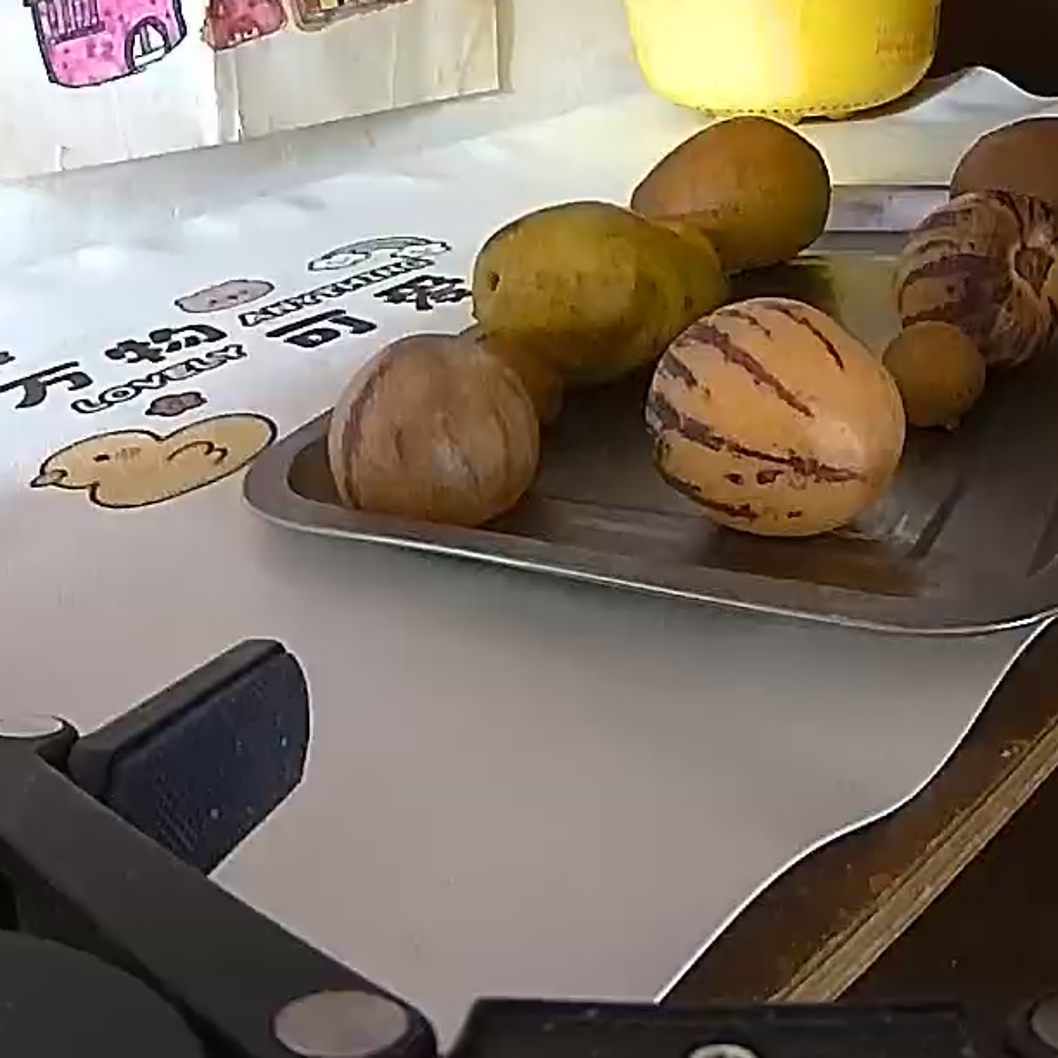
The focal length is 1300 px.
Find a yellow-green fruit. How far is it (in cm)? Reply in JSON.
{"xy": [752, 184], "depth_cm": 43.7}
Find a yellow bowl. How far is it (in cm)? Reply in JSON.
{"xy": [761, 26], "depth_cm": 64.4}
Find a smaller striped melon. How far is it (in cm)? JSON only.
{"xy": [780, 426], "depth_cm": 25.4}
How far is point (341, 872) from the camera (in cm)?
18.6
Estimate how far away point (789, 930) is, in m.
0.18
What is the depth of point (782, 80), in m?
0.66
